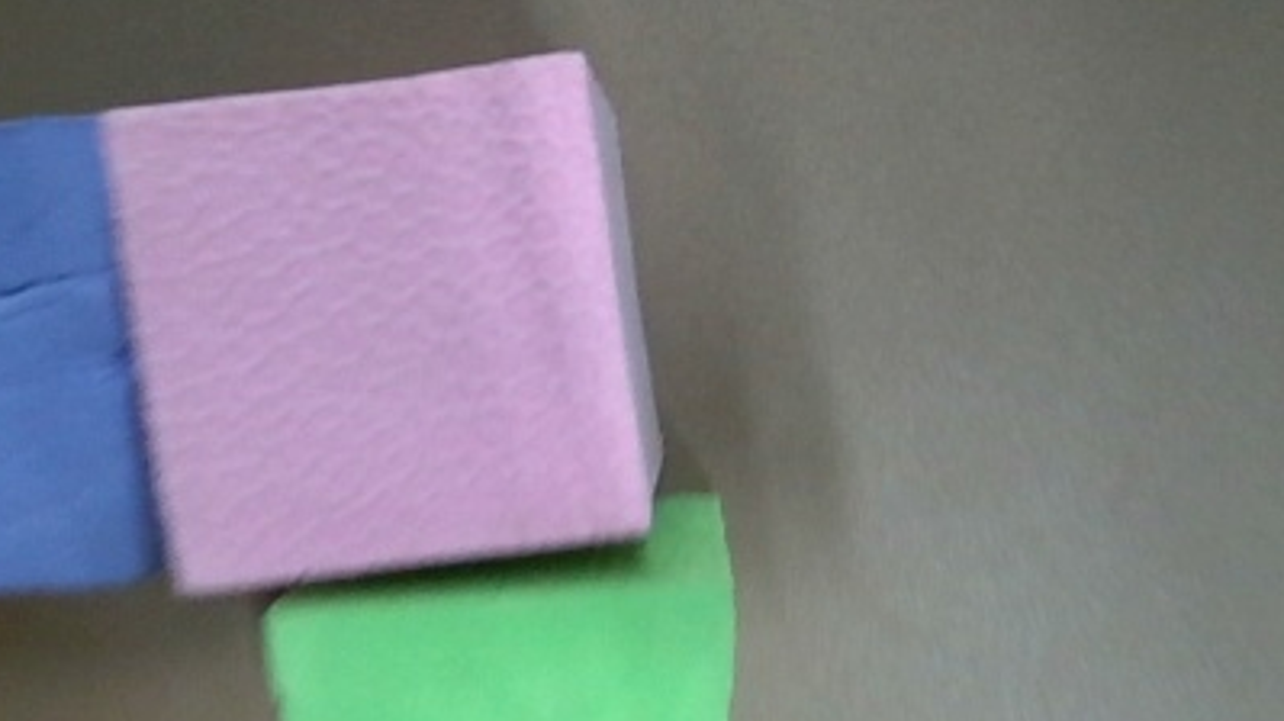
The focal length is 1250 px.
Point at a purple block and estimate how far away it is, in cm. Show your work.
Pixel: (378, 275)
Edge pixels: (136, 356), (630, 290)
Span in pixels = √((630 − 136)² + (356 − 290)²) = 498 px
True span ≈ 6.2 cm
Depth = focal length × true span / span in pixels = 1250 × 6.2 / 498 = 15.6 cm
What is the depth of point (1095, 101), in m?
0.215
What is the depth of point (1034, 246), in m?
0.216
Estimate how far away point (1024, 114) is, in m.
0.215
